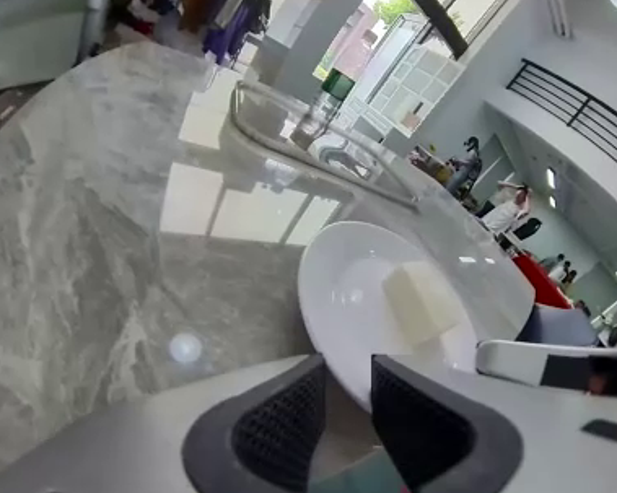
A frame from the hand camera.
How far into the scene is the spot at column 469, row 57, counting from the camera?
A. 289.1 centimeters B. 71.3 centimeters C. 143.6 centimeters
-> A
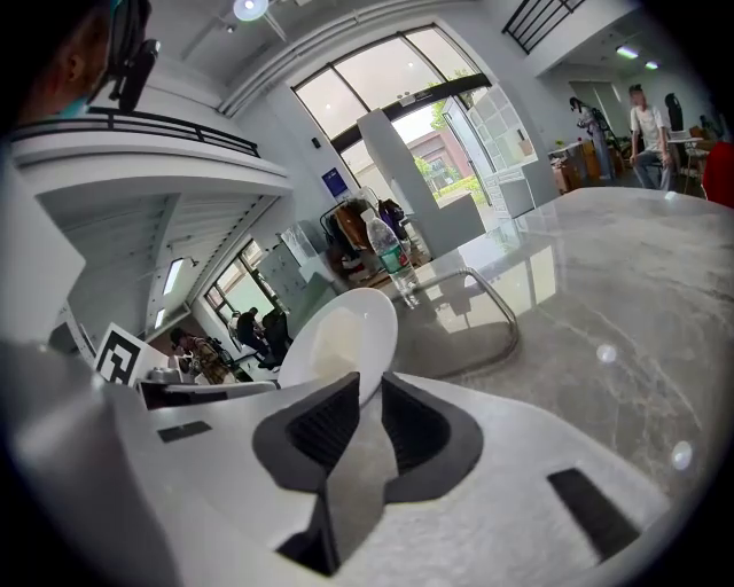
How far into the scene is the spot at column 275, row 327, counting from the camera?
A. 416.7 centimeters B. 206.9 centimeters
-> B
